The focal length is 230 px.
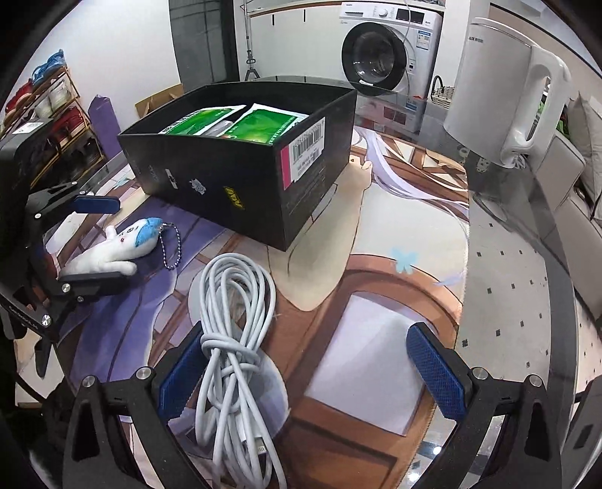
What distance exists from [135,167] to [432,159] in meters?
0.307

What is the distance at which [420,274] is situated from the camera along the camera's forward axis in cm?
13.8

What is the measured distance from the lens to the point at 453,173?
0.207m

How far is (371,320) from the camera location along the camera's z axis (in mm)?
122

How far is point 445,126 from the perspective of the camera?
0.293 meters

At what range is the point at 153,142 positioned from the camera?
0.114 meters

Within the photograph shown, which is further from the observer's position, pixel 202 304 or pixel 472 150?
pixel 472 150

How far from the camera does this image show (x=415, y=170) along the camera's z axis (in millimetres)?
203

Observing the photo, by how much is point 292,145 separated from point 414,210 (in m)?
0.118

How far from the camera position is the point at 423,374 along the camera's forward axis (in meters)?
0.088

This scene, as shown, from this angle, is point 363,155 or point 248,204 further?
point 363,155

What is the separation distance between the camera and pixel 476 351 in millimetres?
508

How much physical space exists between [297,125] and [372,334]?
0.369 ft

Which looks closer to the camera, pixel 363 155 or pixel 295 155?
pixel 295 155

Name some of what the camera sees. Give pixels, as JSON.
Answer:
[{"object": "coiled white cable", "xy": [233, 339]}]

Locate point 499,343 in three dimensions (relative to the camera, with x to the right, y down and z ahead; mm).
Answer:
(585, 258, 511)

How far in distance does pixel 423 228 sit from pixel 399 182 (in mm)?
55

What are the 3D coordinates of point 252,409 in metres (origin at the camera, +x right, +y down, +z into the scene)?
(-0.024, 0.060, 0.077)
